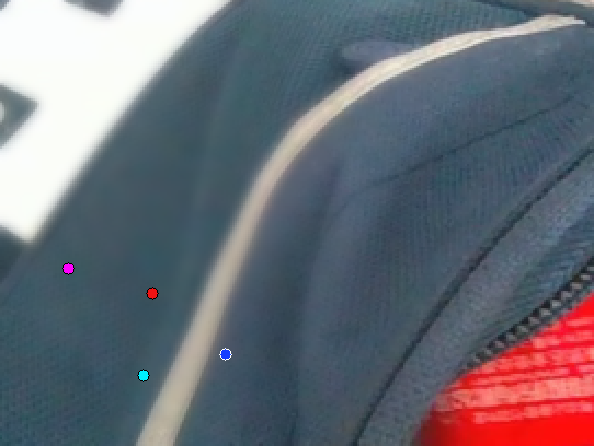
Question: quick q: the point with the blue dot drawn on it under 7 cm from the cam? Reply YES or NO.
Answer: NO

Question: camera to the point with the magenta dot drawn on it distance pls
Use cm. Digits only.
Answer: 19.1

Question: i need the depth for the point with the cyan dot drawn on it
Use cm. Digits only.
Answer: 18.2

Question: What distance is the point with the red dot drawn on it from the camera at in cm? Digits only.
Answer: 19.0

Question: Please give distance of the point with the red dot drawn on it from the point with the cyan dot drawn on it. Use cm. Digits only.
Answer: 2.1

